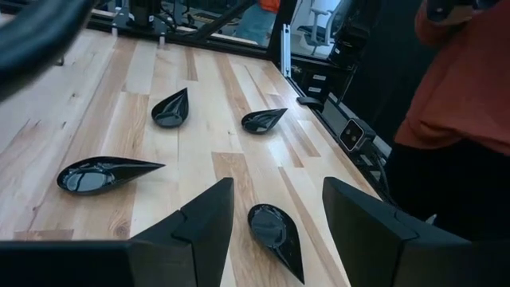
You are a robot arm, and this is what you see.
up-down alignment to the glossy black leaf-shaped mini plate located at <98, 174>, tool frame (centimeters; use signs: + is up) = -5.9
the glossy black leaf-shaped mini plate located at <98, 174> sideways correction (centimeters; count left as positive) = 17.0
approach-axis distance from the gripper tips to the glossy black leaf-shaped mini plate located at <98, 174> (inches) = 5.3
